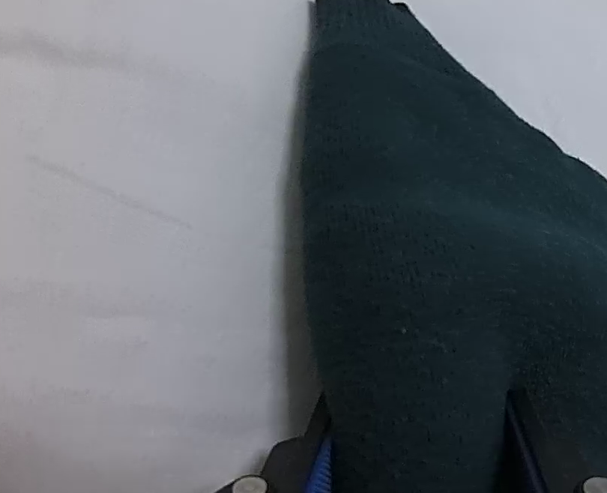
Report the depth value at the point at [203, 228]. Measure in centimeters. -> 12.1 cm
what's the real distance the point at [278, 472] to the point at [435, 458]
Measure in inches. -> 1.4 in
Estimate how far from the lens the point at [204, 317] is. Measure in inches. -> 4.4 in
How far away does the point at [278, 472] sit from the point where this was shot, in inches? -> 3.2 in
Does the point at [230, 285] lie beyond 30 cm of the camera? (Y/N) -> N
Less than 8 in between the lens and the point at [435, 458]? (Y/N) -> Y
